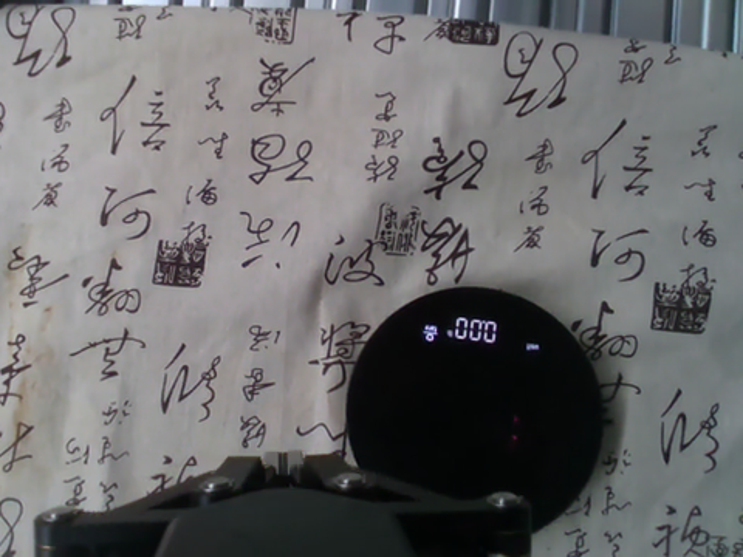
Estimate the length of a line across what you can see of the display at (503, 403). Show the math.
Physical span ~ 14.3 cm
Edge pixels: (361, 353), (599, 438)
Apparent span = sqrt((599 - 361)**2 + (438 - 353)**2) = 253 px
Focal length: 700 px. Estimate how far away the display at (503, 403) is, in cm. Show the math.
Distance = focal length * physical span / apparent span = 700 * 14.3 / 253 = 39.6 cm
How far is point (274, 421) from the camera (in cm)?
42.8
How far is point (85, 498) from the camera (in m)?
0.43
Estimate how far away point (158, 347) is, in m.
0.43
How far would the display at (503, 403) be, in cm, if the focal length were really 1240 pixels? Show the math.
Distance = focal length * physical span / apparent span = 1240 * 14.3 / 253 = 70.1 cm
